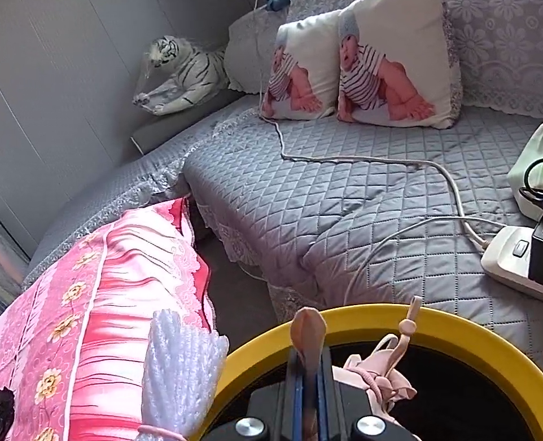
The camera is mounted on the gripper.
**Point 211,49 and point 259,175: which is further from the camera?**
I'd go with point 211,49.

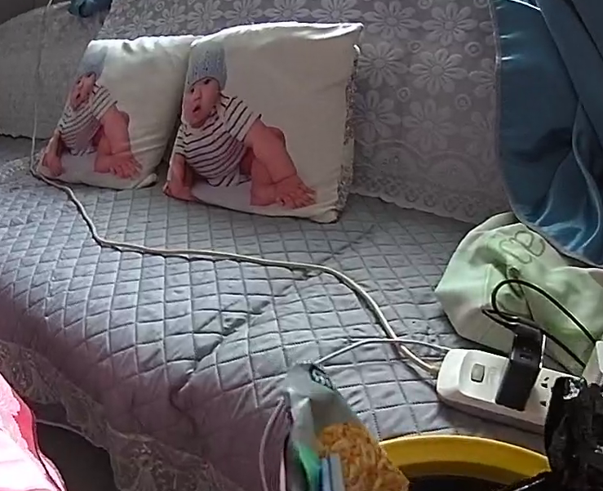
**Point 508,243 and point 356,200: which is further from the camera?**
I'd go with point 356,200.

